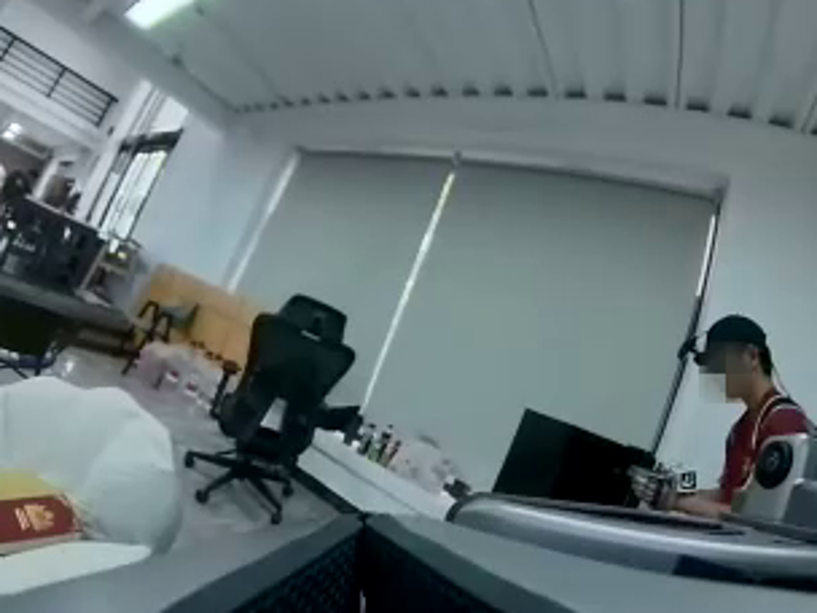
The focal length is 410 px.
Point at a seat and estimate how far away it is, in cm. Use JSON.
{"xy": [296, 366], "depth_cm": 200.5}
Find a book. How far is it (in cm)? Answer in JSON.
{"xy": [47, 520], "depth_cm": 89.4}
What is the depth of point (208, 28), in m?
2.922
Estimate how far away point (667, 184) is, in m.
2.043
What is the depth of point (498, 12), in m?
1.870
